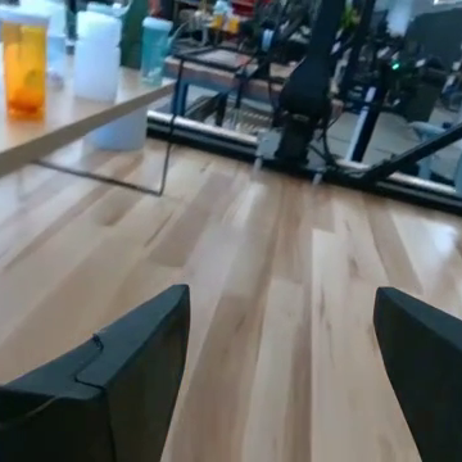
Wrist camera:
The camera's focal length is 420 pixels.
[request] For alignment with the yellow bottle at pixel [23, 21], is a left correction of the hand required?
[reply] yes
[request] please estimate depth for the yellow bottle at pixel [23, 21]
Measure in inches. A rough figure will do.
[reply] around 9 in
[request] In the eye-in-hand camera, how far vertically is the yellow bottle at pixel [23, 21] from the gripper's approach line? Measure in inches. A rough figure will do.
[reply] 4 in up
